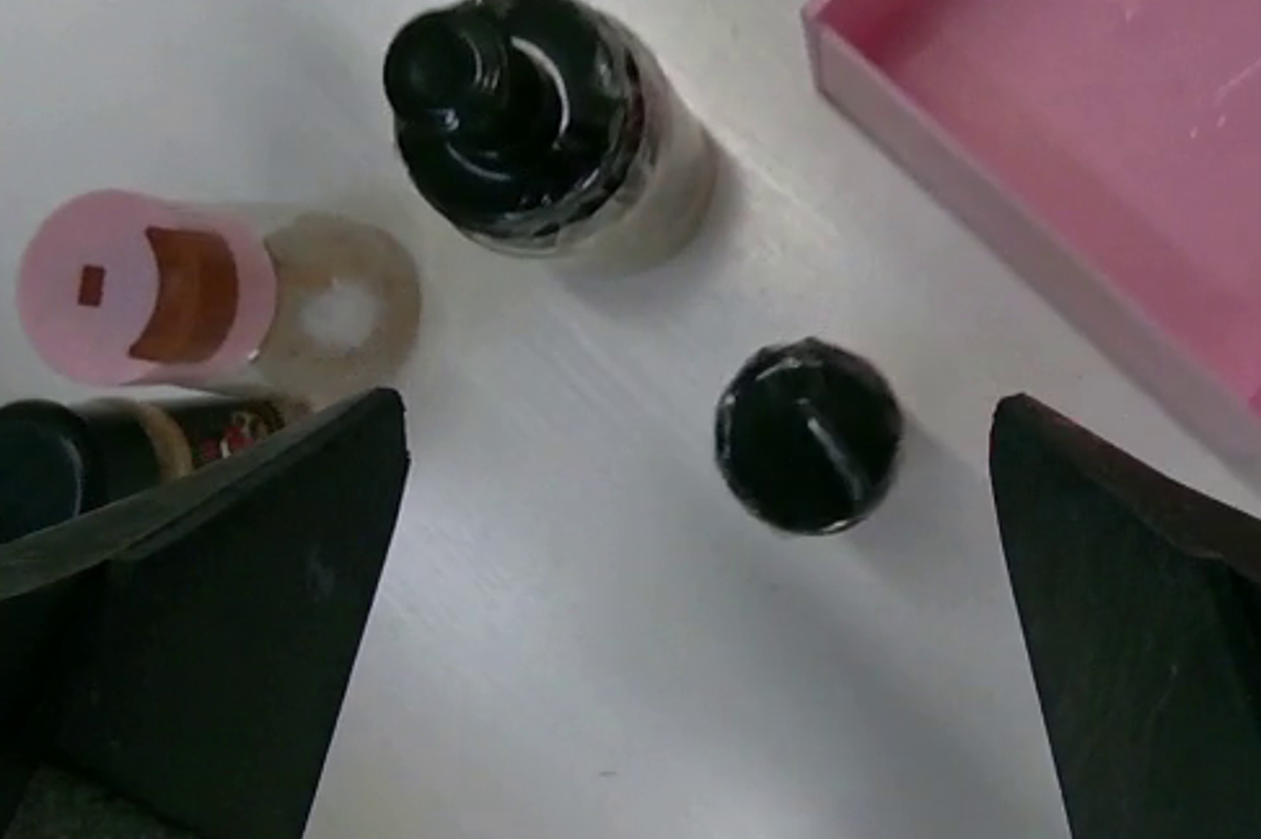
### How long is the small pink-lidded jar at pixel (143, 291), as best you can tell, in cm? A rough figure will do.
12 cm

### Tell me the width of the small pink-lidded jar at pixel (143, 291) in the real world. In cm, please. A rough figure will do.
5 cm

### If you stretched a string from the small pink-lidded jar at pixel (143, 291) straight to the glossy pink tray at pixel (1194, 27), how long would it be, in cm? A rough figure will do.
30 cm

### Which has more distance from the camera: the small pink-lidded jar at pixel (143, 291) or the glossy pink tray?
the glossy pink tray

